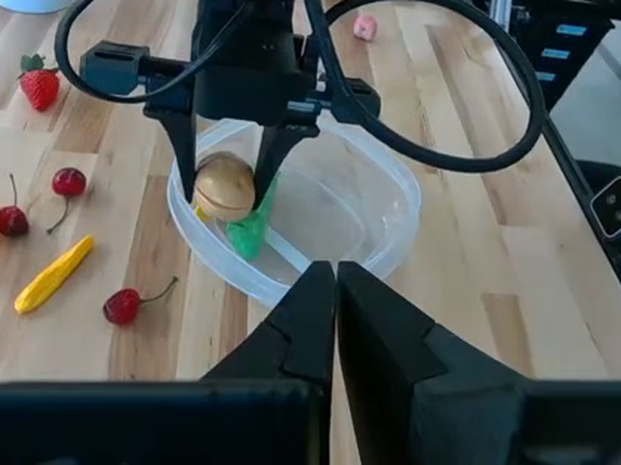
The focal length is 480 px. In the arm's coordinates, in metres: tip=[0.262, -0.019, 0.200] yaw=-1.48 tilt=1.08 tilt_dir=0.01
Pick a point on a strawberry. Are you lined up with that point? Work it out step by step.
Strawberry: at (39, 82)
Going straight down, the gripper lands: below the image
Error right in the image ≈ -0.216 m
Error up in the image ≈ 0.302 m
Image right, in the arm's axes = (cos(yaw), sin(yaw)) = (cos(-1.48), sin(-1.48)) = (0.091, -0.996)
Image up, in the arm's axes = (-sin(yaw), cos(yaw)) = (0.996, 0.091)
Move = error right × image right + error up × image up = -0.216 × (0.091, -0.996) + 0.302 × (0.996, 0.091) = (0.281, 0.243) m
Target = tip + move = (0.262, -0.019) + (0.281, 0.243) = (0.543, 0.224) m
Distance to move = √(0.281² + 0.243²) = 0.371 m
Lined up (within 0.02 m)? 0.371 ≥ 0.02, so no
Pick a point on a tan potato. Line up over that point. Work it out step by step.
Tan potato: at (224, 190)
Going straight down, the gripper lands: below the image
Error right in the image ≈ -0.039 m
Error up in the image ≈ 0.156 m
Image right, in the arm's axes = (cos(yaw), sin(yaw)) = (cos(-1.48), sin(-1.48)) = (0.091, -0.996)
Image up, in the arm's axes = (-sin(yaw), cos(yaw)) = (0.996, 0.091)
Move = error right × image right + error up × image up = -0.039 × (0.091, -0.996) + 0.156 × (0.996, 0.091) = (0.152, 0.053) m
Target = tip + move = (0.262, -0.019) + (0.152, 0.053) = (0.414, 0.034) m
Distance to move = √(0.152² + 0.053²) = 0.161 m
Lined up already (within 0.02 m)? 0.161 ≥ 0.02, so no
